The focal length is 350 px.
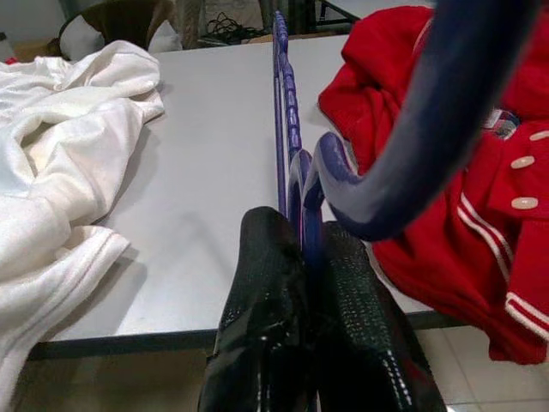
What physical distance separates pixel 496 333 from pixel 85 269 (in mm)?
219

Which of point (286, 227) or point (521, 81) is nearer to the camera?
point (286, 227)

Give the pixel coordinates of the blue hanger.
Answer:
(288, 146)

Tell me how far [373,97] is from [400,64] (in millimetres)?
44

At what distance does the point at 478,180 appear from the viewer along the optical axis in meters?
0.21

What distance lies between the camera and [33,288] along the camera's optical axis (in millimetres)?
189

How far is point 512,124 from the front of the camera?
248 mm

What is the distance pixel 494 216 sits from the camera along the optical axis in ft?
0.61

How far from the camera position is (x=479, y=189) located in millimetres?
206

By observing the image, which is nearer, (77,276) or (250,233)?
(250,233)

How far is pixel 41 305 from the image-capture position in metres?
0.19

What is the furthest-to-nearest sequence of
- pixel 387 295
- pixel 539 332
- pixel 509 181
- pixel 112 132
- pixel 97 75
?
pixel 97 75 > pixel 112 132 > pixel 509 181 > pixel 539 332 > pixel 387 295

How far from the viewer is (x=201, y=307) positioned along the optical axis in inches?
7.80

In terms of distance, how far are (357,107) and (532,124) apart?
0.15 m

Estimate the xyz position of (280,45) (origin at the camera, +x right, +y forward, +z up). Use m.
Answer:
(0.005, 0.192, 0.088)

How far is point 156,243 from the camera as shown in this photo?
24.2 centimetres

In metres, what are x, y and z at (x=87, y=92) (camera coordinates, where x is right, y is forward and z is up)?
(-0.202, 0.379, 0.121)

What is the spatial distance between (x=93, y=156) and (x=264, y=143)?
153 millimetres
